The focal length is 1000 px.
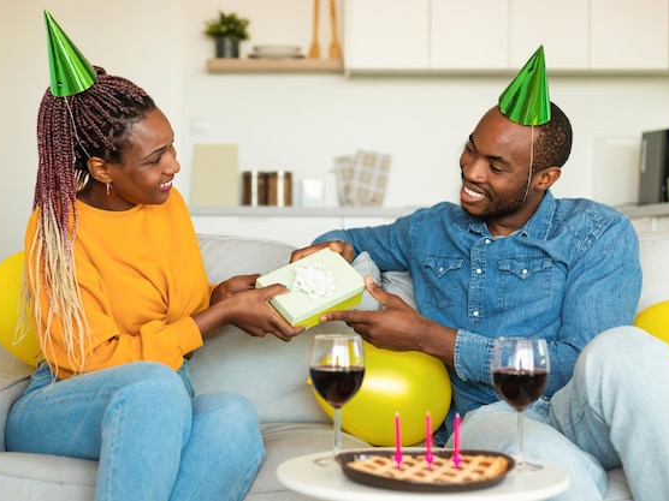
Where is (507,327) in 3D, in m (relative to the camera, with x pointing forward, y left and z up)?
(2.31, -0.40, -0.18)

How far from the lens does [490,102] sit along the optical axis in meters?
5.48

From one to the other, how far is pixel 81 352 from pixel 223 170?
3408 millimetres

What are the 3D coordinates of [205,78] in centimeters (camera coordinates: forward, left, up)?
(550, 71, 95)

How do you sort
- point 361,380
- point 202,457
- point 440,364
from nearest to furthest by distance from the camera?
1. point 361,380
2. point 202,457
3. point 440,364

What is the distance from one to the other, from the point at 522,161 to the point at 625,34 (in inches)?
122

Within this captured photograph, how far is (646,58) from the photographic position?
5.19m

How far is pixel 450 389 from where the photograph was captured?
236 cm

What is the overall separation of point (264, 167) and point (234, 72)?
0.55 metres

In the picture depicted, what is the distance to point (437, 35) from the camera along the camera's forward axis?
5.15m

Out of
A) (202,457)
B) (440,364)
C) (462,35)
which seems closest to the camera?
(202,457)

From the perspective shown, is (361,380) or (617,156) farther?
(617,156)

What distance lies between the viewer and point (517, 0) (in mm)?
5133

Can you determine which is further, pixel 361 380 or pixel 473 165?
pixel 473 165

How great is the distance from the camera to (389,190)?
217 inches

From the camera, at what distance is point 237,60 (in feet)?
17.5

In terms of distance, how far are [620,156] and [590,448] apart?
3.78 metres

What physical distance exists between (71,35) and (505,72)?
2290mm

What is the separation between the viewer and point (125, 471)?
5.86 ft

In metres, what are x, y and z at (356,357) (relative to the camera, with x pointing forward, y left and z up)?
(1.59, -0.04, -0.17)

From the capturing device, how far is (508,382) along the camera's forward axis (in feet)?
5.14

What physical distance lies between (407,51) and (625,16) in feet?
3.71

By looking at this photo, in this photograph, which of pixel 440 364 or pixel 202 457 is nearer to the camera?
pixel 202 457
